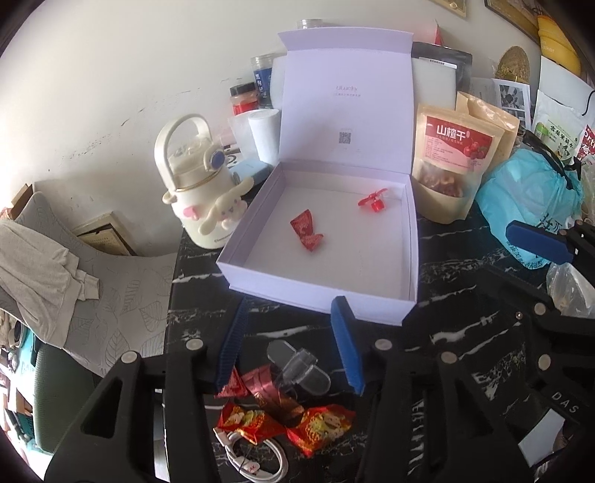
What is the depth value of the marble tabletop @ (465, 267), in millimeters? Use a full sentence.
Seen from the camera, the marble tabletop @ (465, 267) lies at a depth of 251 millimeters.

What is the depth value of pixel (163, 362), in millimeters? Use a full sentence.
Seen from the camera, pixel (163, 362) lies at a depth of 67 millimeters.

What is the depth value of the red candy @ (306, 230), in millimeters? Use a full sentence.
Seen from the camera, the red candy @ (306, 230) lies at a depth of 313 millimeters.

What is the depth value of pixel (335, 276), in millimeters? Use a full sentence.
Seen from the camera, pixel (335, 276) lies at a depth of 273 millimeters.

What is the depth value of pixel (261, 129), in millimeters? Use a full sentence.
Seen from the camera, pixel (261, 129) lies at a depth of 366 millimeters.

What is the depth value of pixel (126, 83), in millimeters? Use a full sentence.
Seen from the camera, pixel (126, 83) lies at a depth of 359 millimeters.

